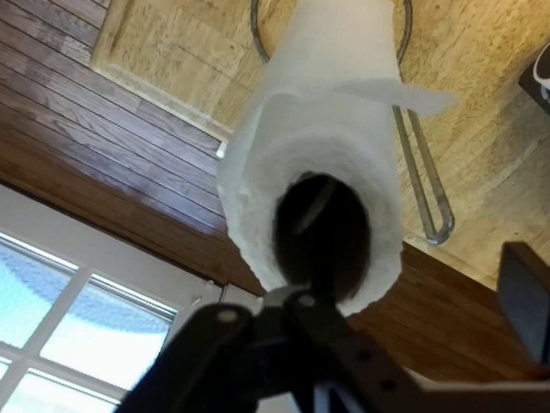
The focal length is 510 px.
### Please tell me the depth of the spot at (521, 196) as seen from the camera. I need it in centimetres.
Roughly 46.3 centimetres.

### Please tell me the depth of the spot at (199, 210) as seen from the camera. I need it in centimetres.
Roughly 165.4 centimetres.

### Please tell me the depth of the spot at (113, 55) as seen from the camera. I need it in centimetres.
Roughly 43.9 centimetres.

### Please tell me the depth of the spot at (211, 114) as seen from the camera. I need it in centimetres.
Roughly 45.6 centimetres.

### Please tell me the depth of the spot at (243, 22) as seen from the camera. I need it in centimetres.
Roughly 40.9 centimetres.

